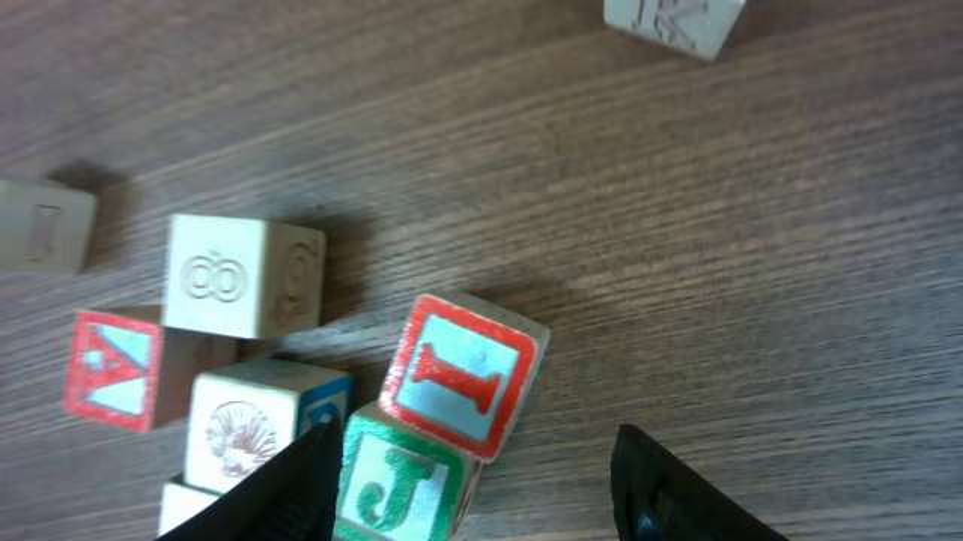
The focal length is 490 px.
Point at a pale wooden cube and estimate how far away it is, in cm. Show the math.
Position in the image: (246, 263)
Edges: (239, 337), (249, 220)
Span in the image = √((249 − 239)² + (337 − 220)²) = 117 px
Actual span ≈ 3.0 cm
Distance = focal length × actual span / span in the image = 490 × 3.0 / 117 = 12.6 cm
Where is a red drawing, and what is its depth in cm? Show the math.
Position in the image: (432, 370)
Edges: (417, 362), (494, 396)
Span in the image = √((494 − 417)² + (396 − 362)²) = 84 px
Actual span ≈ 1.9 cm
Distance = focal length × actual span / span in the image = 490 × 1.9 / 84 = 11.1 cm
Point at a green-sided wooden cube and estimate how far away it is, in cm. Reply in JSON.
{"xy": [410, 478], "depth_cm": 11.0}
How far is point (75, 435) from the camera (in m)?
0.174
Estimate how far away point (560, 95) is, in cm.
13.9
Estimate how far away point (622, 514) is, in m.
0.088
